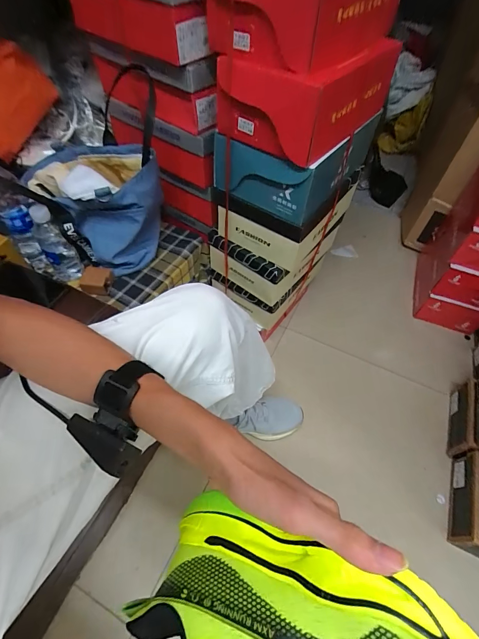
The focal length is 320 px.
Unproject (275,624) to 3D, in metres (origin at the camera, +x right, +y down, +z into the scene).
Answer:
(0.022, 0.187, 0.193)

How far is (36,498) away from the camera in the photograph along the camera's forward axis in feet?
1.03

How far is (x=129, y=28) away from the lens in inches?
23.51

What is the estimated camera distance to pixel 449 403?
87.8 centimetres

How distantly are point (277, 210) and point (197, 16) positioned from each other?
1.027ft

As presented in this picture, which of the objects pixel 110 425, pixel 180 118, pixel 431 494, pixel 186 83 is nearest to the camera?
pixel 110 425

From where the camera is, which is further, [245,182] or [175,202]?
[175,202]

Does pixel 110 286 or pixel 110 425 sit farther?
pixel 110 286

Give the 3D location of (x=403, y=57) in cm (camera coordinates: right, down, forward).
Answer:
(67.5, -107.2, 129.4)

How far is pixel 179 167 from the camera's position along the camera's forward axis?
72.4 centimetres

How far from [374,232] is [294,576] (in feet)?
4.16

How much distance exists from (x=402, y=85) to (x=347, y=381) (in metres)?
1.33

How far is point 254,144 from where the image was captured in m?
0.54

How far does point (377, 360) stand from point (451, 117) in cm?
115.5

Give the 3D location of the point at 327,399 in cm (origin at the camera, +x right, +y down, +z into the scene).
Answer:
(27.3, 24.9, 98.1)

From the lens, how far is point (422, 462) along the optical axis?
84.8 centimetres

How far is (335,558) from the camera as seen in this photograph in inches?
8.15

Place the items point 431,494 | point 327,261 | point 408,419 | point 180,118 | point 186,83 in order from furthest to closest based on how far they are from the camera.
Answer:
1. point 327,261
2. point 408,419
3. point 431,494
4. point 180,118
5. point 186,83

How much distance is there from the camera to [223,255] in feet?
2.60

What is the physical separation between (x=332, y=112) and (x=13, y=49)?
66.8 centimetres

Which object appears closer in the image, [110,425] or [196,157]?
[110,425]

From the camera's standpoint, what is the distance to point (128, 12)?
0.56 metres

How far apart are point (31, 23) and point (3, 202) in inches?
19.83
